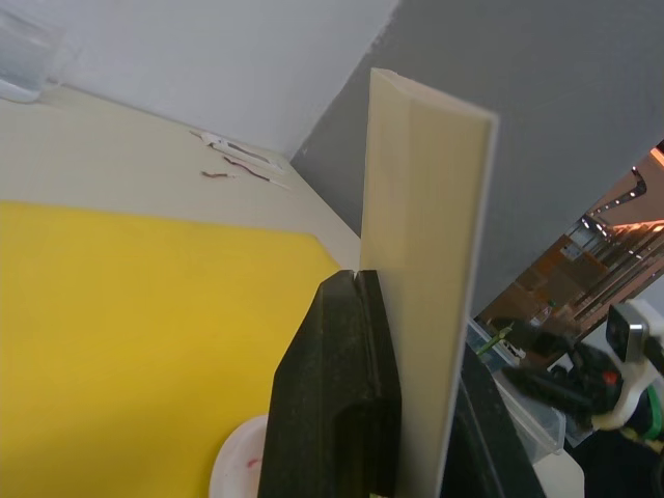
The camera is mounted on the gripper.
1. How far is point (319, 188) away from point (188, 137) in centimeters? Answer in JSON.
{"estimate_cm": 34.7}
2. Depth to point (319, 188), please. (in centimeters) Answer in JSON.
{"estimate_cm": 93.6}
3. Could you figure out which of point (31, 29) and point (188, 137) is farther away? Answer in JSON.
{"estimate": "point (188, 137)"}
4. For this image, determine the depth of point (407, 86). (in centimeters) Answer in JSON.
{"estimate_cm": 7.1}
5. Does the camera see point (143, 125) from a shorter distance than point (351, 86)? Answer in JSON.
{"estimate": true}
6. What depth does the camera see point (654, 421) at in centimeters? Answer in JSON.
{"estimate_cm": 37.8}
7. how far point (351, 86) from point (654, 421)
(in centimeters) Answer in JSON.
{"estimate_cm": 76.5}
